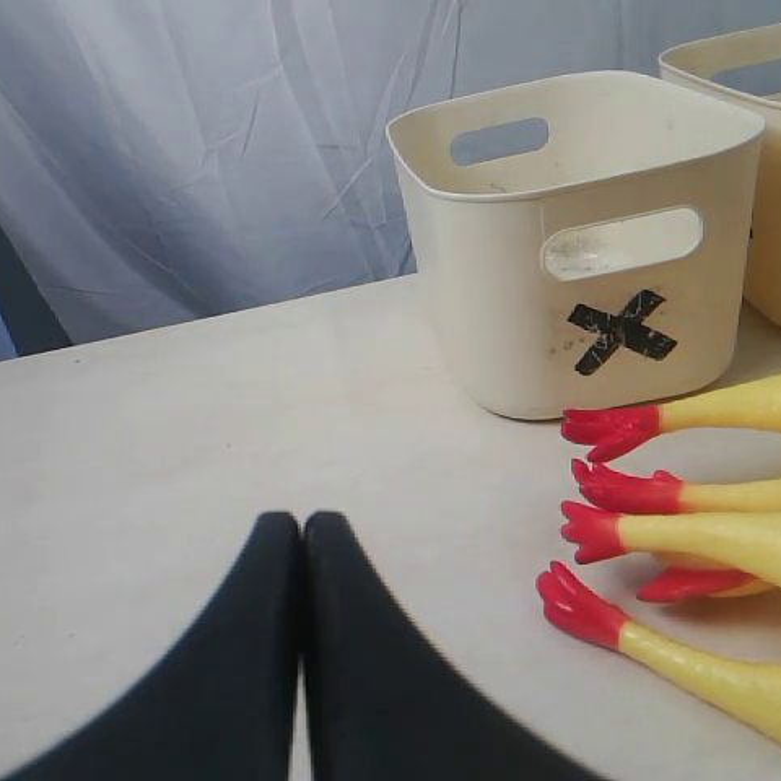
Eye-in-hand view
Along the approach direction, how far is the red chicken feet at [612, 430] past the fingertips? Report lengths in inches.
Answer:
7.9 in from the fingertips.
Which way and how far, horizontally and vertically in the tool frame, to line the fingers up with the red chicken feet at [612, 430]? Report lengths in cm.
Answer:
The gripper should go 13.0 cm to the right and 7.5 cm down.
